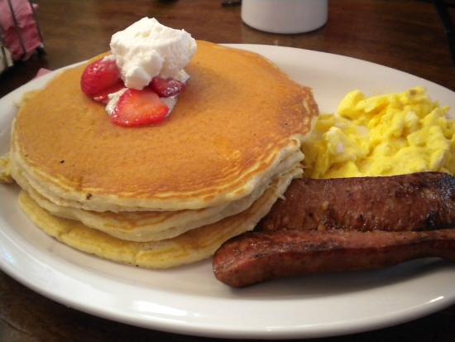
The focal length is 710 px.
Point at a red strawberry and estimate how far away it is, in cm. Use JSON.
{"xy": [139, 108], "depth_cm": 36.4}
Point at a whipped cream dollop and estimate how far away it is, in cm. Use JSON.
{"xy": [150, 52], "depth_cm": 36.0}
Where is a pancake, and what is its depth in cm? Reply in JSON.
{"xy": [172, 151], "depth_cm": 34.5}
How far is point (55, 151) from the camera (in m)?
0.35
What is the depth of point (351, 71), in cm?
44.5
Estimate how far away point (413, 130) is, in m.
0.40
